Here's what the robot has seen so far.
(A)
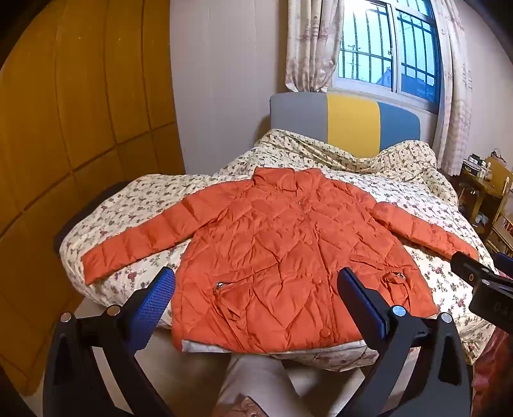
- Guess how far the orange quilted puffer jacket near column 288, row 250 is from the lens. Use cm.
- Somewhere near 39.1 cm.
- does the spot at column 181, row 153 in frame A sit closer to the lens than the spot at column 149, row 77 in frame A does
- No.
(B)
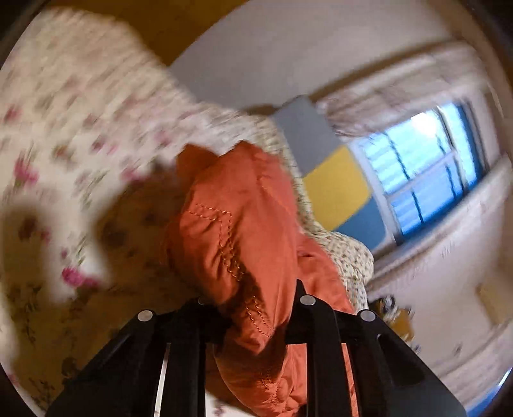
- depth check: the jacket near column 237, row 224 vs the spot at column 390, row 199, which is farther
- It would be the spot at column 390, row 199.
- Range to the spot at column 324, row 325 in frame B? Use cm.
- The depth is 6.4 cm.
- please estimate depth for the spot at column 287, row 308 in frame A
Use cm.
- The camera is 29.3 cm from the spot at column 287, row 308 in frame A.
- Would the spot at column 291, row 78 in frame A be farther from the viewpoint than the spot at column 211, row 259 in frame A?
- Yes.
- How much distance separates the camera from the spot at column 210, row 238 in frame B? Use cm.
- It's roughly 7.6 cm from the lens.
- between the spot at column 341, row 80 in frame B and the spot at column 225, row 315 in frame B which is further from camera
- That's the spot at column 341, row 80 in frame B.
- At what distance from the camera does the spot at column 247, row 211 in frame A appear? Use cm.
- The depth is 51.9 cm.
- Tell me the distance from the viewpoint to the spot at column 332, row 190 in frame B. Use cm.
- Somewhere near 107.8 cm.
